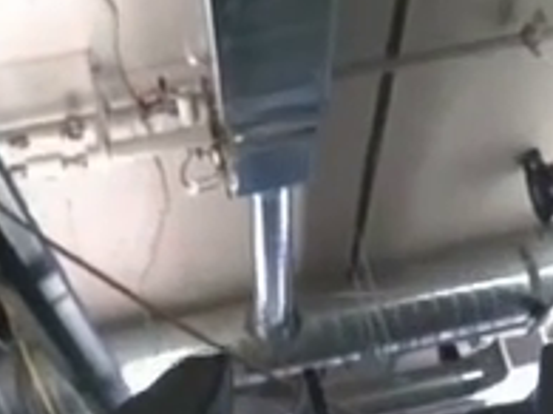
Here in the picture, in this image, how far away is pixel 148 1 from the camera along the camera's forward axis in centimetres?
260.5

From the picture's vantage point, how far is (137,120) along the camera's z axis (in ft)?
9.877

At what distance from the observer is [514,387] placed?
522.2 centimetres

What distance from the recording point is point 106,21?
2.629 meters

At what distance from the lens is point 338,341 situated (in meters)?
4.713

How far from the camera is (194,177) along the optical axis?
342.0cm

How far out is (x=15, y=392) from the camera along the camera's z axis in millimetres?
4385
